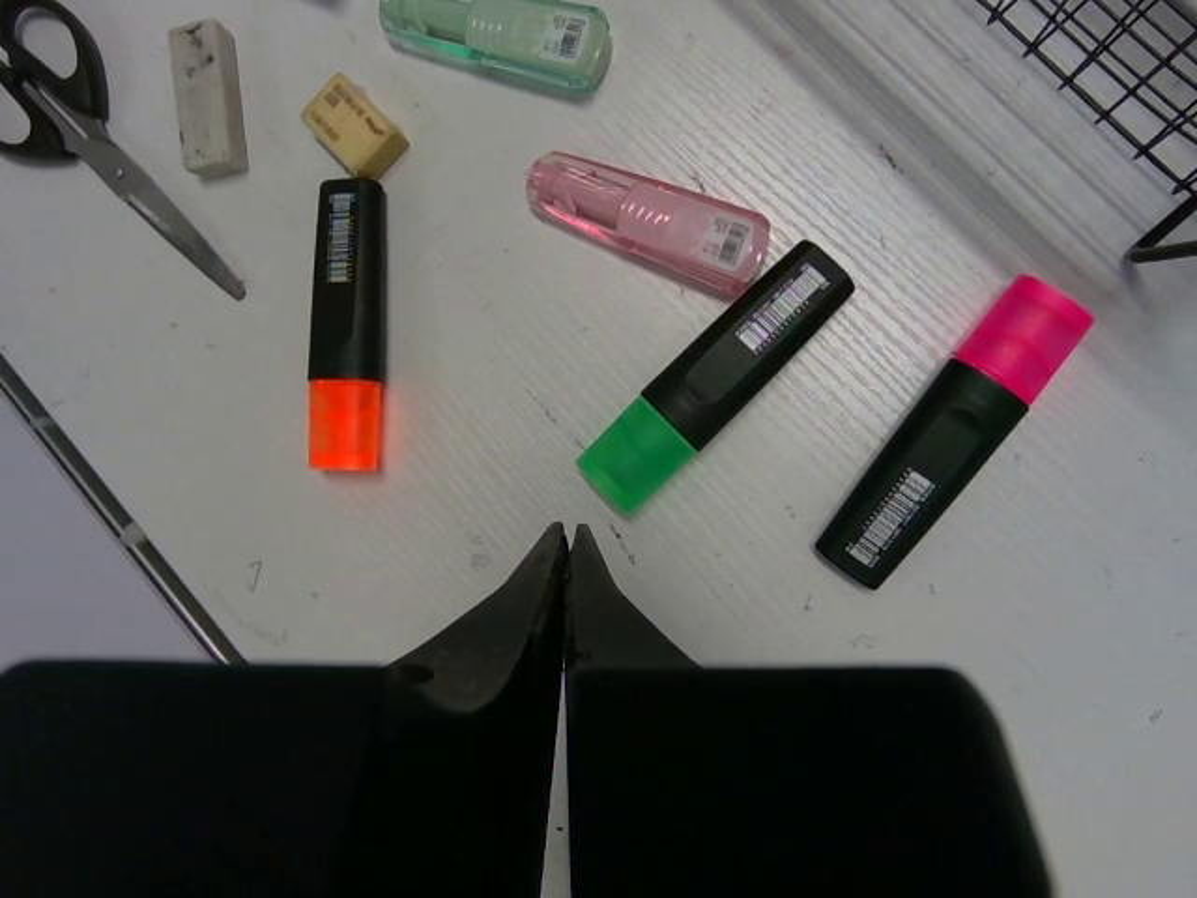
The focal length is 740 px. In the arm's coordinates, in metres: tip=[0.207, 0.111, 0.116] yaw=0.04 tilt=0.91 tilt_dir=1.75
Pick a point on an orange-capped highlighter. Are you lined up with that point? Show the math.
Orange-capped highlighter: at (346, 356)
Spot straight below the gripper: (635, 513)
Offset right in the image ≈ -0.102 m
Offset up in the image ≈ 0.054 m
Image right, in the arm's axes = (cos(yaw), sin(yaw)) = (cos(0.04), sin(0.04)) = (0.999, 0.040)
Image up, in the arm's axes = (-sin(yaw), cos(yaw)) = (-0.040, 0.999)
Move = offset right · image right + offset up · image up = -0.102 · (0.999, 0.040) + 0.054 · (-0.040, 0.999) = (-0.104, 0.050) m
Goal = tip + move = (0.207, 0.111) + (-0.104, 0.050) = (0.103, 0.161) m
Distance to move = √((-0.104)² + 0.050²) = 0.115 m
Lined up (within 0.02 m)? 0.115 ≥ 0.02, so no
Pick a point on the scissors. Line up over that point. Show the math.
Scissors: at (64, 107)
Spot straight below the gripper: (635, 513)
Offset right in the image ≈ -0.231 m
Offset up in the image ≈ 0.159 m
Image right, in the arm's axes = (cos(yaw), sin(yaw)) = (cos(0.04), sin(0.04)) = (0.999, 0.040)
Image up, in the arm's axes = (-sin(yaw), cos(yaw)) = (-0.040, 0.999)
Move = offset right · image right + offset up · image up = -0.231 · (0.999, 0.040) + 0.159 · (-0.040, 0.999) = (-0.237, 0.150) m
Goal = tip + move = (0.207, 0.111) + (-0.237, 0.150) = (-0.030, 0.261) m
Distance to move = √((-0.237)² + 0.150²) = 0.280 m
Lined up before the move (within 0.02 m)? 0.280 ≥ 0.02, so no
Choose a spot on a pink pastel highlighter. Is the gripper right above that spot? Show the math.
Pink pastel highlighter: at (713, 242)
Spot straight below the gripper: (635, 513)
Offset right in the image ≈ 0.027 m
Offset up in the image ≈ 0.087 m
Image right, in the arm's axes = (cos(yaw), sin(yaw)) = (cos(0.04), sin(0.04)) = (0.999, 0.040)
Image up, in the arm's axes = (-sin(yaw), cos(yaw)) = (-0.040, 0.999)
Move = offset right · image right + offset up · image up = 0.027 · (0.999, 0.040) + 0.087 · (-0.040, 0.999) = (0.023, 0.088) m
Goal = tip + move = (0.207, 0.111) + (0.023, 0.088) = (0.230, 0.199) m
Distance to move = √(0.023² + 0.088²) = 0.091 m
Lined up (within 0.02 m)? 0.091 ≥ 0.02, so no
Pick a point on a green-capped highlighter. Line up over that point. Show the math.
Green-capped highlighter: at (679, 412)
Spot straight below the gripper: (635, 513)
Offset right in the image ≈ 0.015 m
Offset up in the image ≈ 0.033 m
Image right, in the arm's axes = (cos(yaw), sin(yaw)) = (cos(0.04), sin(0.04)) = (0.999, 0.040)
Image up, in the arm's axes = (-sin(yaw), cos(yaw)) = (-0.040, 0.999)
Move = offset right · image right + offset up · image up = 0.015 · (0.999, 0.040) + 0.033 · (-0.040, 0.999) = (0.014, 0.034) m
Goal = tip + move = (0.207, 0.111) + (0.014, 0.034) = (0.221, 0.145) m
Distance to move = √(0.014² + 0.034²) = 0.037 m
Lined up before the move (within 0.02 m)? 0.037 ≥ 0.02, so no
